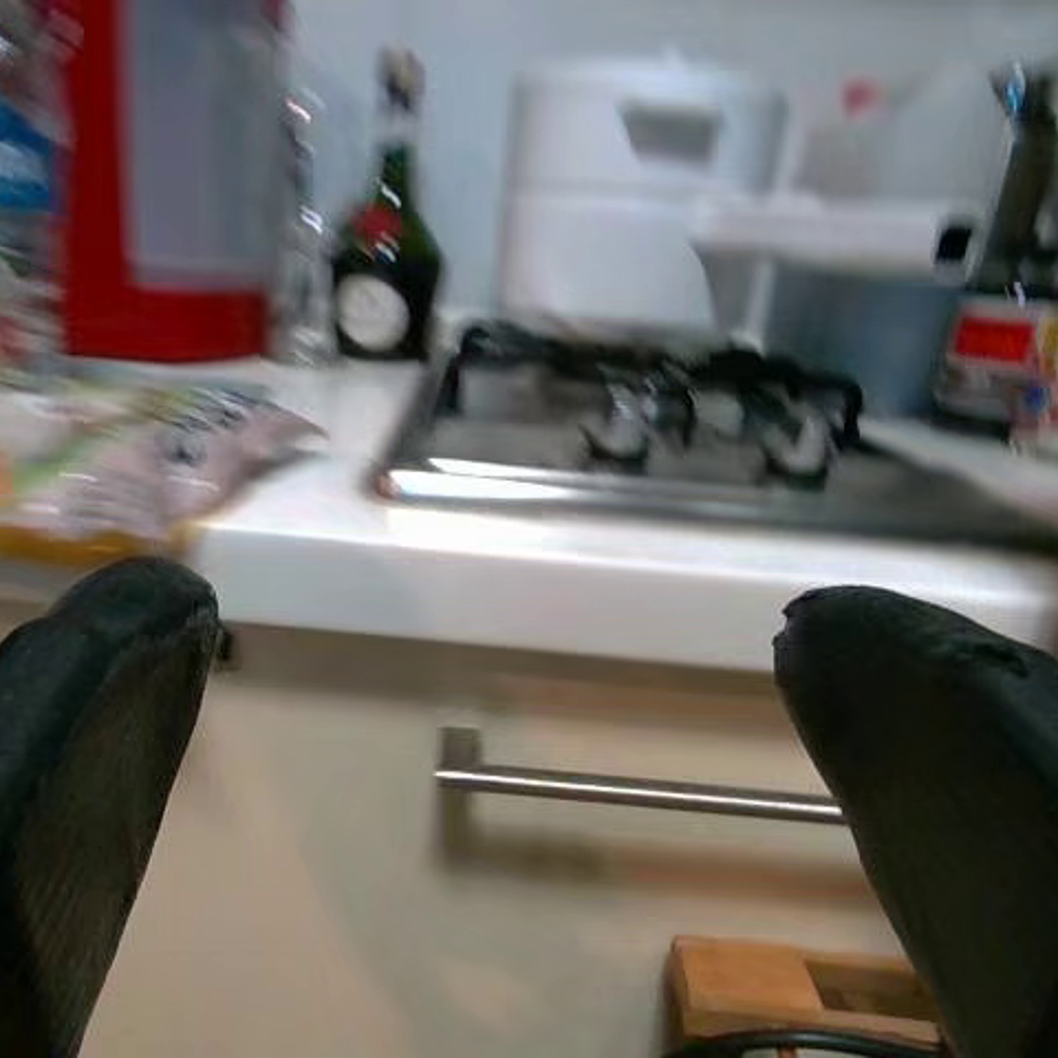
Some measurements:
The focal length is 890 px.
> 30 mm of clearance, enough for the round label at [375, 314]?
No.
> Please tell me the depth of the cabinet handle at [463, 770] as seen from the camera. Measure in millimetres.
330 mm.
